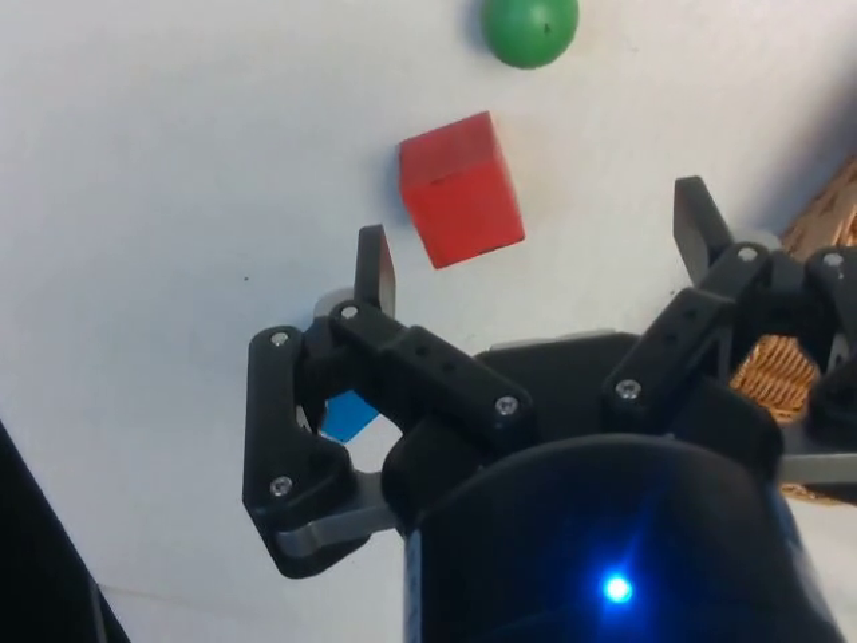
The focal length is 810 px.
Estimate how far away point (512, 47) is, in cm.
35.6
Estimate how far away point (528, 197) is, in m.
0.44
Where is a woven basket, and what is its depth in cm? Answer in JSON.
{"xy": [774, 375], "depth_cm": 51.0}
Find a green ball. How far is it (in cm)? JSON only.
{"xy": [528, 32], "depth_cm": 34.9}
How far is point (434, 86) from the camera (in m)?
0.40
